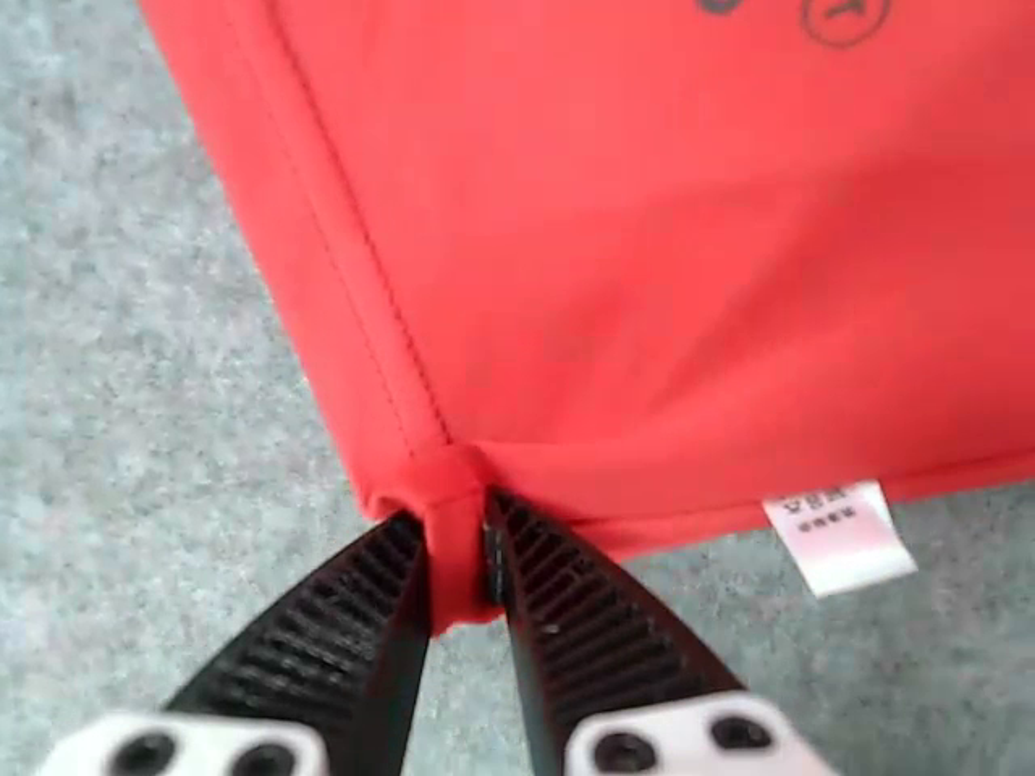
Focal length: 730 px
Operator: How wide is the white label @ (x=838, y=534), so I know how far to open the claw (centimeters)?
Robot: 1.7 cm
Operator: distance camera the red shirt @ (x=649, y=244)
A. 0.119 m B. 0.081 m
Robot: A
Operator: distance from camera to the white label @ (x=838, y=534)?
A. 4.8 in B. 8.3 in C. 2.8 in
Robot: A
